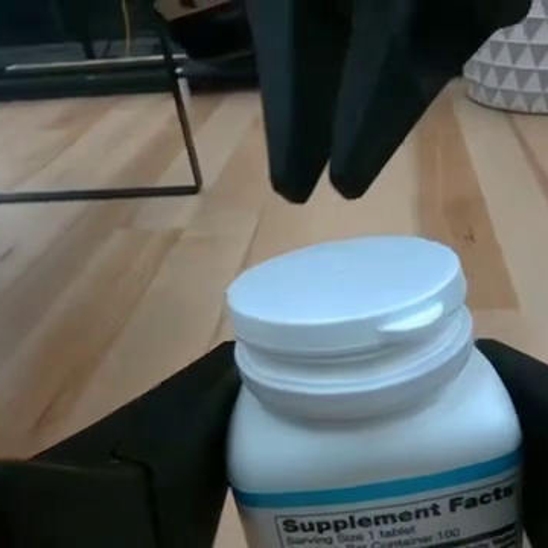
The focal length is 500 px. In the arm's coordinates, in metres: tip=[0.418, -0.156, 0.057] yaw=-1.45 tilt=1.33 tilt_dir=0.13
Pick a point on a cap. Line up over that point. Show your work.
Cap: at (346, 294)
Going straight down, the gripper lands at: (357, 365)
Gap right in the image ≈ -0.002 m
Gap up in the image ≈ -0.020 m, ignoring height (the point only appears above the landing spot because of the viewpoint)
Image right, in the arm's axes = (cos(yaw), sin(yaw)) = (cos(-1.45), sin(-1.45)) = (0.121, -0.993)
Image up, in the arm's axes = (-sin(yaw), cos(yaw)) = (0.993, 0.121)
Move = gap right * image right + gap up * image up = -0.002 * (0.121, -0.993) + (-0.020) * (0.993, 0.121) = (-0.020, 0.000) m
Target = tip + move = (0.418, -0.156) + (-0.020, 0.000) = (0.398, -0.156) m
Distance to move = sqrt((-0.020)^2 + 0.000^2) = 0.02000 m
Lined up already (within 0.02 m)? 0.02000 >= 0.02, so no
